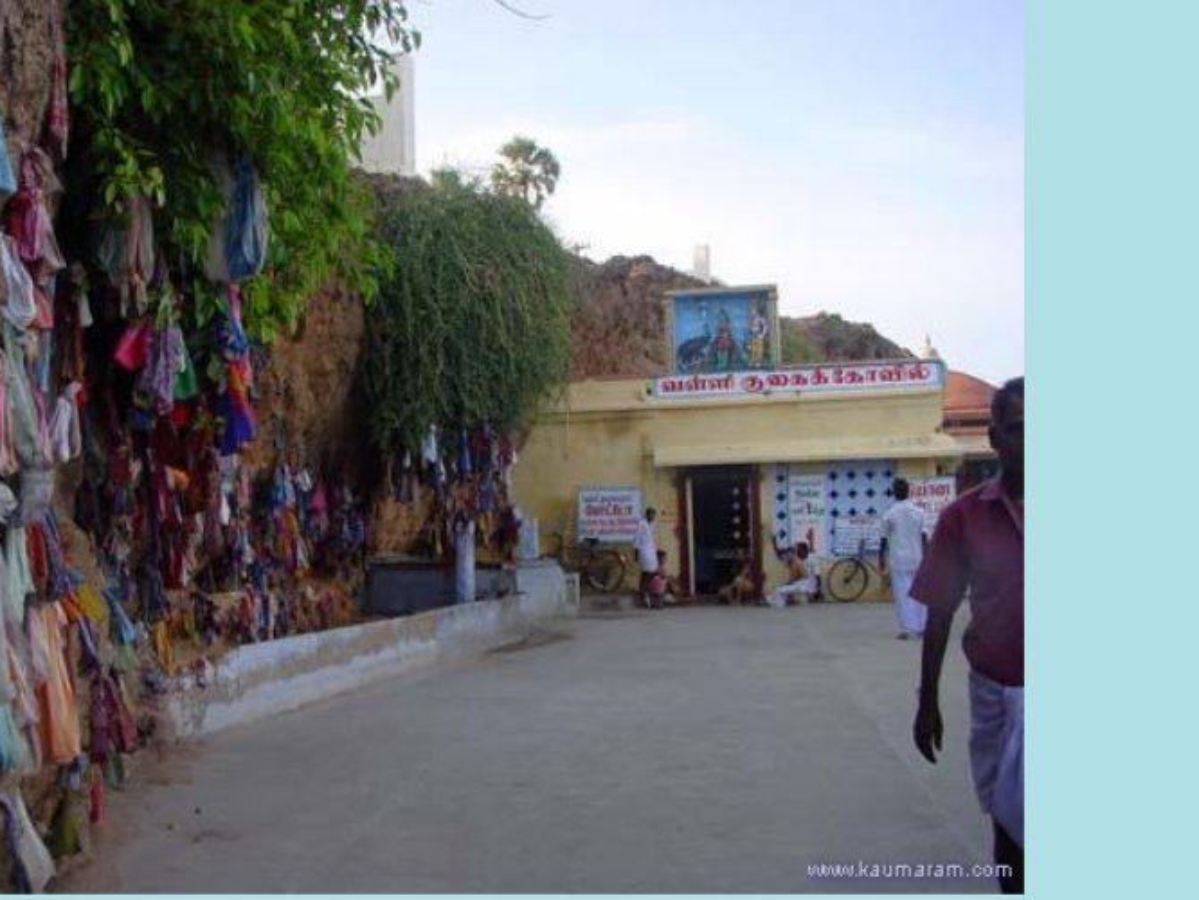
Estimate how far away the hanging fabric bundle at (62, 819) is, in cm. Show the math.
Edges: (66, 790), (68, 857)
Actual span ≈ 26.4 cm
Span in pixels = √((68 − 66)² + (857 − 790)²) = 67 px
Focal length ≈ 1410 px
Distance = focal length × actual span / span in pixels = 1410 × 26.4 / 67 = 555.6 cm
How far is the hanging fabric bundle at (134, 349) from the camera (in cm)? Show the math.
Edges: (141, 320), (127, 372)
Actual span ≈ 30.1 cm
Span in pixels = √((141 − 127)² + (372 − 320)²) = 54 px
Distance = focal length × actual span / span in pixels = 1410 × 30.1 / 54 = 785.9 cm
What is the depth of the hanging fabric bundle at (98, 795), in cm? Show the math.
Edges: (97, 767), (97, 824)
Actual span ≈ 25.3 cm
Span in pixels = 824 − 767 = 57 px
Distance = focal length × actual span / span in pixels = 1410 × 25.3 / 57 = 625.8 cm
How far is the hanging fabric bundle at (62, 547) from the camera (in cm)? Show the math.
Edges: (53, 507), (61, 596)
Actual span ≈ 37.7 cm
Span in pixels = √((61 − 53)² + (596 − 507)²) = 89 px
Distance = focal length × actual span / span in pixels = 1410 × 37.7 / 89 = 597.3 cm
